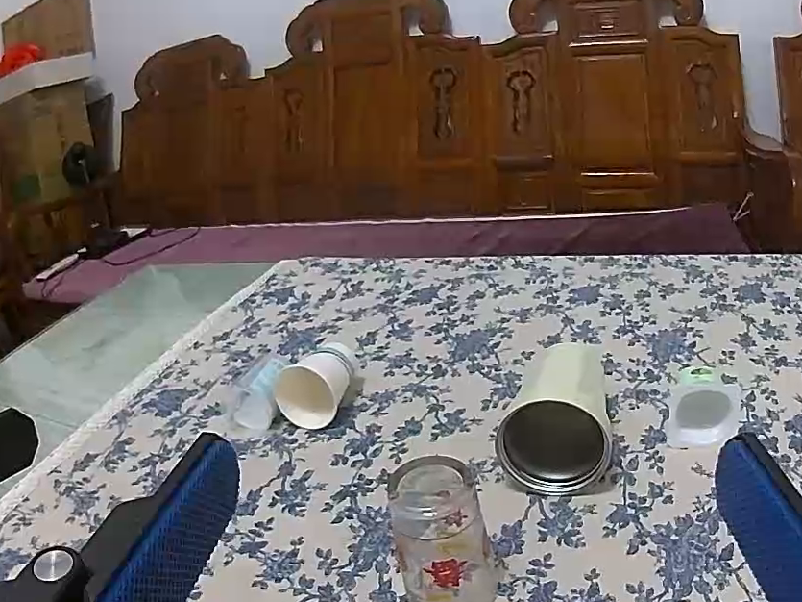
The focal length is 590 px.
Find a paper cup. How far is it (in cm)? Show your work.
Position in the image: (312, 389)
Edges: (302, 358), (336, 412)
Apparent size = sqrt((336 - 302)**2 + (412 - 358)**2) = 64 px
True size ~ 6.2 cm
Distance = focal length * true size / apparent size = 590 * 6.2 / 64 = 57.2 cm
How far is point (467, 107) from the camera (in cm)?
159.4
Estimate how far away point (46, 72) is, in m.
1.617
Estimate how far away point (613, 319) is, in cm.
72.9
